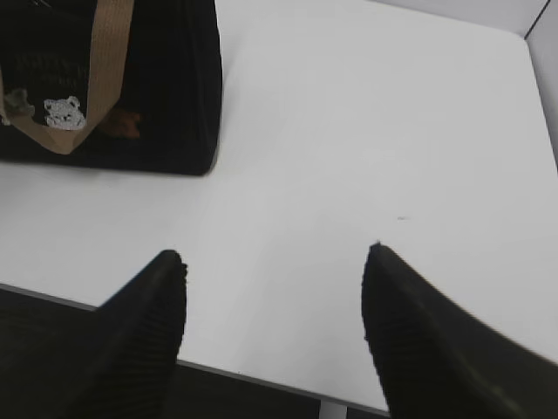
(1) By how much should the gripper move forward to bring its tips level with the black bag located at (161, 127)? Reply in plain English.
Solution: The along-axis distance from the fingertips to the black bag located at (161, 127) works out to 11.4 in.
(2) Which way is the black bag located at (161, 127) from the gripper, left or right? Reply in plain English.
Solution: To bring the tool in line with the black bag located at (161, 127), nudge it left.
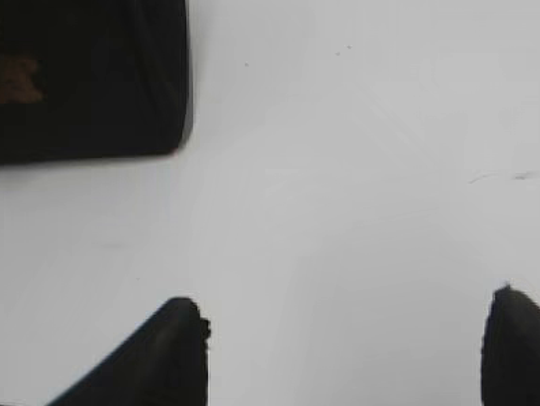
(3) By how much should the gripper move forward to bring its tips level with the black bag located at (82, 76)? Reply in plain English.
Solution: The along-axis distance from the fingertips to the black bag located at (82, 76) works out to 9.7 in.
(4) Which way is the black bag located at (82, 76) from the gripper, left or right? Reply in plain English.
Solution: To bring the tool in line with the black bag located at (82, 76), nudge it left.
